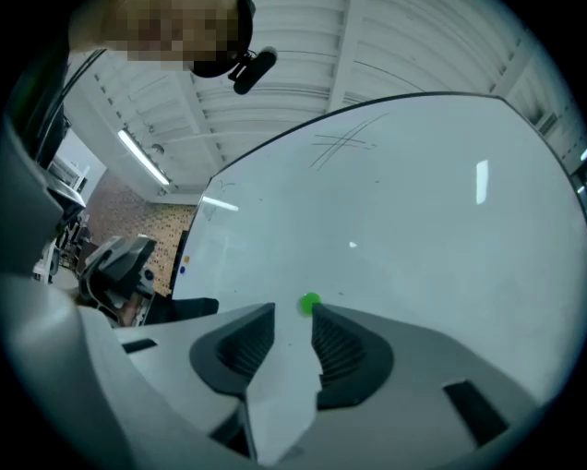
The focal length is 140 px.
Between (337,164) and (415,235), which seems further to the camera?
(337,164)

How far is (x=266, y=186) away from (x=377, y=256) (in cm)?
28.4

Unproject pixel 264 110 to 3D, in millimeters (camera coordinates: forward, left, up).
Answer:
(1243, 329, 1407)

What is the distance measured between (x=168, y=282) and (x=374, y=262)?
3.234 m

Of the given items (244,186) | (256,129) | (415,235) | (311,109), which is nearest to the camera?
(415,235)

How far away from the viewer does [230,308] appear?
25.0 cm

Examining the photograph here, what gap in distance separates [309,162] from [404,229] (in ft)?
0.758

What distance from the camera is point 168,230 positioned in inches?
93.99

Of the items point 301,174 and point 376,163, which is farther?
point 301,174

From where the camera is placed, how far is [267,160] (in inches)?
15.18

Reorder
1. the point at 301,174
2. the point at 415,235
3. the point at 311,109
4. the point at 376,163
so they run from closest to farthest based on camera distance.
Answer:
1. the point at 415,235
2. the point at 376,163
3. the point at 301,174
4. the point at 311,109

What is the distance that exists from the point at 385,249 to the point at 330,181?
5.87 inches

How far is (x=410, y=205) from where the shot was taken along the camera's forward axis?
157mm

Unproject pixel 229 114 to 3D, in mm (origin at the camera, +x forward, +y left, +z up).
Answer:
(1276, 776, 1459)

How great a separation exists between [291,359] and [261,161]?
1.588ft

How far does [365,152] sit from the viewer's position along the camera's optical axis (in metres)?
0.222

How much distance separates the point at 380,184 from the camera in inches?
7.44

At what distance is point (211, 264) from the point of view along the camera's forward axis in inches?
13.24

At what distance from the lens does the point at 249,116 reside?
131.9cm

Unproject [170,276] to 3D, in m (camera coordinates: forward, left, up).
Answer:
(2.093, 2.343, -0.798)

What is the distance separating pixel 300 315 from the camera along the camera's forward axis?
18.1 centimetres

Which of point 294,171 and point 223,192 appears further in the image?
point 223,192

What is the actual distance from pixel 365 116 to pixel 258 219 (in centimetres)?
35.8
